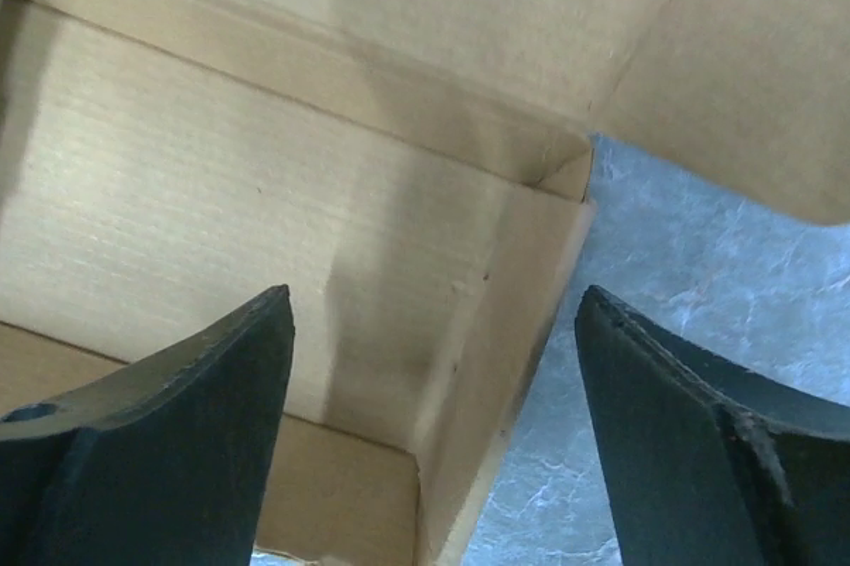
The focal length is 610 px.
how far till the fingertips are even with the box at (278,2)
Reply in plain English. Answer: Along the gripper's pointing direction, the box at (278,2) lies ahead of the fingertips by 0.9 inches.
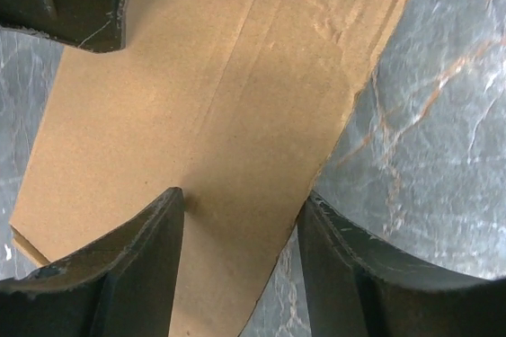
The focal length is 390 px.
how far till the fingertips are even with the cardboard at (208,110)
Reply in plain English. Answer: Along the gripper's pointing direction, the cardboard at (208,110) lies ahead of the fingertips by 0.9 inches.
